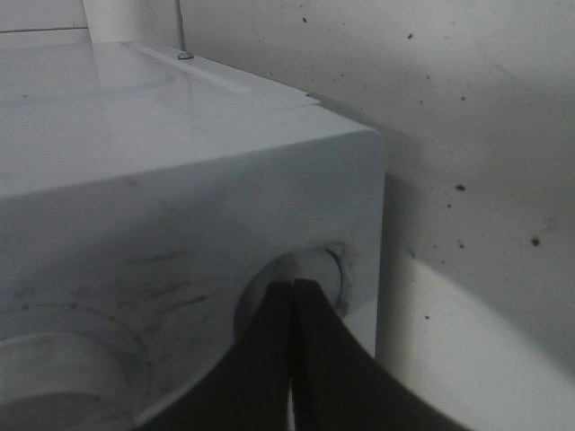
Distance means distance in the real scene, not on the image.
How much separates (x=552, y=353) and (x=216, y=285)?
81mm

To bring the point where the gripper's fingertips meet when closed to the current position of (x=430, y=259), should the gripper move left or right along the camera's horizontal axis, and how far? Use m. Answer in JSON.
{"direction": "right", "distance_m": 0.044}

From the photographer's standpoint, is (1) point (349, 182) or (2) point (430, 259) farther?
(2) point (430, 259)

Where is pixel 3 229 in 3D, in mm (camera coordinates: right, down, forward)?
(-52, 6, 83)

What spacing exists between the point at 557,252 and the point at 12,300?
4.47 inches

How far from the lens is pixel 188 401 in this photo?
6.7cm

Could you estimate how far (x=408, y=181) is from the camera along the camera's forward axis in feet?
0.46

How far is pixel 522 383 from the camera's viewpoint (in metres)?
0.12

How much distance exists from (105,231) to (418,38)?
0.10 meters

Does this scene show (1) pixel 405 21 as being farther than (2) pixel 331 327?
Yes

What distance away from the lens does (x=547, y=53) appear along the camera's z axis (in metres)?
0.09

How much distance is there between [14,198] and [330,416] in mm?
66

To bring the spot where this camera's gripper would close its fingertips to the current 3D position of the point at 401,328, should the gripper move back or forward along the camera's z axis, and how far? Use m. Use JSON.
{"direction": "forward", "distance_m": 0.039}

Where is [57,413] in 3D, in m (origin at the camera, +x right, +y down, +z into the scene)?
(-0.042, 0.039, 0.082)

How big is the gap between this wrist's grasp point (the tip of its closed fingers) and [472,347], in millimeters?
55

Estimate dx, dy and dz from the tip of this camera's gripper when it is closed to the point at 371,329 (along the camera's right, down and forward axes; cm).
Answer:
(2.6, 1.0, 1.9)

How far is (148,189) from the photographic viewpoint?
0.307 feet

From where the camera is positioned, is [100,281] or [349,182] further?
[349,182]

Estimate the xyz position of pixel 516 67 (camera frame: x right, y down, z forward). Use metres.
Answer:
(0.051, -0.029, 0.101)

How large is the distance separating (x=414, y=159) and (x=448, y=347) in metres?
0.06

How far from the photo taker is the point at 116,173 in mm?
92

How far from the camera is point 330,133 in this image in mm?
114

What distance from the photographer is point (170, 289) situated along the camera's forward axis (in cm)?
10.2

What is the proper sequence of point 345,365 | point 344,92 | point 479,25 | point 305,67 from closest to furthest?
1. point 345,365
2. point 479,25
3. point 344,92
4. point 305,67

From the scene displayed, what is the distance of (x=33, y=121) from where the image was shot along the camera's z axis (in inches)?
4.92

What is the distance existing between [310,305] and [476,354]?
6.0 centimetres

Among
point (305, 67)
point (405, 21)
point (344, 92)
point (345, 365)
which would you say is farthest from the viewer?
point (305, 67)
